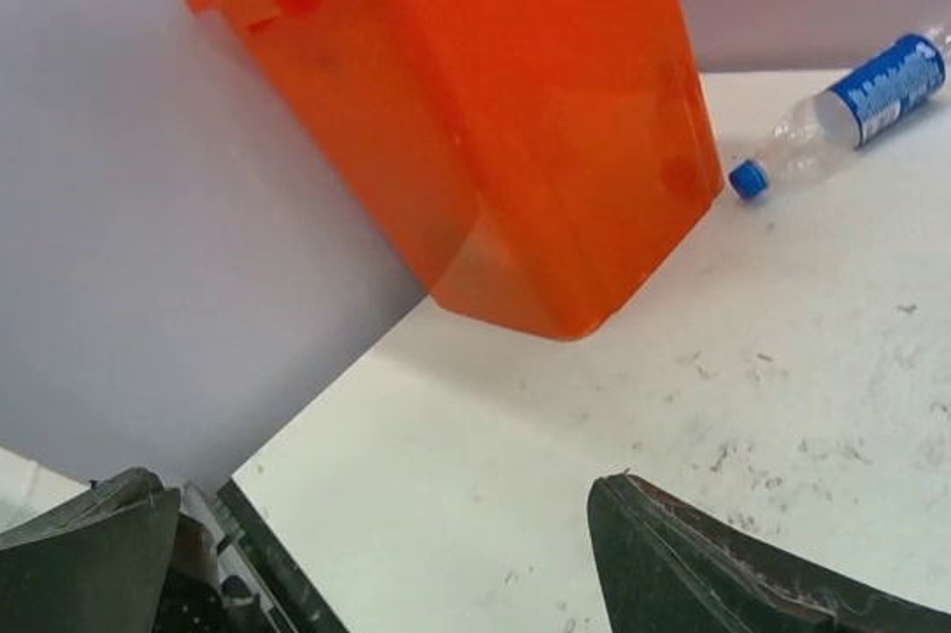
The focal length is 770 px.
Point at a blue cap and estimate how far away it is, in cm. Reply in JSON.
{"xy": [748, 177], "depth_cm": 64.3}
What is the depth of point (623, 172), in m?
0.61
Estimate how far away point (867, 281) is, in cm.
53.6
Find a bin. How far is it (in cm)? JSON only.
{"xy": [490, 90], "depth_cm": 51.4}
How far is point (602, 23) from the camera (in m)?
0.56
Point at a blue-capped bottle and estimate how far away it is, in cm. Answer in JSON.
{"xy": [836, 120], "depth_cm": 62.0}
